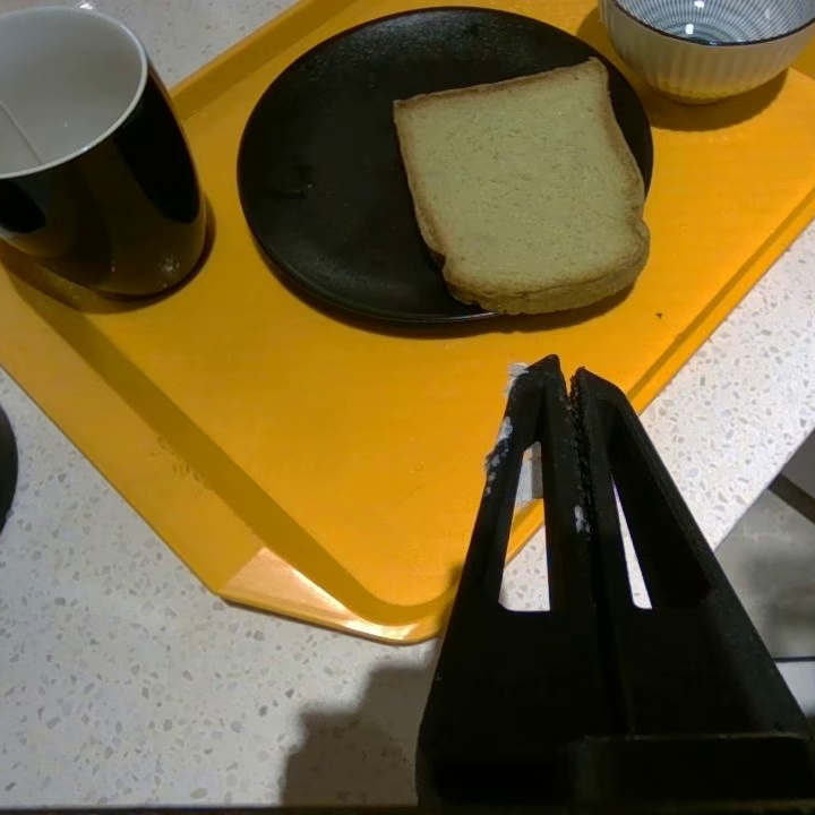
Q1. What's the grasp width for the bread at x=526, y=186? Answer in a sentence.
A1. The span of the bread at x=526, y=186 from edge to edge is 10.5 cm.

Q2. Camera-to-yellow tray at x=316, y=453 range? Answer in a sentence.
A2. The yellow tray at x=316, y=453 has a depth from the camera of 31.8 cm.

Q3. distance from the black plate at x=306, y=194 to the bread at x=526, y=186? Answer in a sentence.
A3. Measured in 3D, the distance from the black plate at x=306, y=194 to the bread at x=526, y=186 is 11.0 cm.

